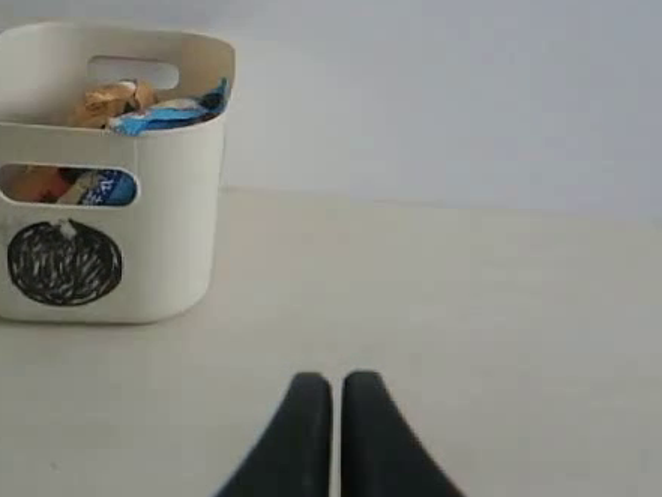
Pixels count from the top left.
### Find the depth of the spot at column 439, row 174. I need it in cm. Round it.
68 centimeters

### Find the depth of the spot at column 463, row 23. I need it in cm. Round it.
61 centimeters

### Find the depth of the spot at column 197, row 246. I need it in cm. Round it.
48 centimeters

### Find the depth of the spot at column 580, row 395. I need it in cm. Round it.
47 centimeters

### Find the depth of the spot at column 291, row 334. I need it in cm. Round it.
50 centimeters

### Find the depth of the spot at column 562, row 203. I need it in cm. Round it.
69 centimeters

